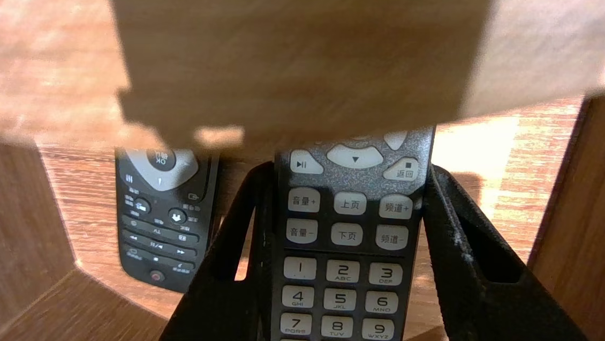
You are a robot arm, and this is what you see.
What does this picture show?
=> It shows a close view of two dark remote controls over a wooden surface, one of them between the black fingers of a gripper, with a blurry wooden piece across the top of the view.
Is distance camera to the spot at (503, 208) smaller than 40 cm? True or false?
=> true
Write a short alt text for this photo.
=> A gripper with black fingers holds a remote control, with another remote lying on a wooden surface beside it.
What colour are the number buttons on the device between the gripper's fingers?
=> The number buttons are white or light grey.
